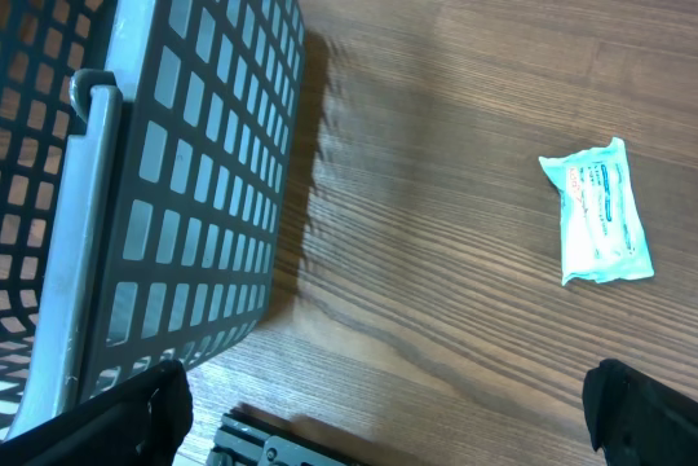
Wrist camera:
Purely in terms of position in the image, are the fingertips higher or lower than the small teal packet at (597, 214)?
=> lower
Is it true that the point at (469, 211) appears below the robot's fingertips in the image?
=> no
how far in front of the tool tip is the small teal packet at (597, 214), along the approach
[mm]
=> 259
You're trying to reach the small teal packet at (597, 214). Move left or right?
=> right
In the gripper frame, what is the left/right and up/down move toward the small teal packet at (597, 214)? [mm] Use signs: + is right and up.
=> [175, -70]
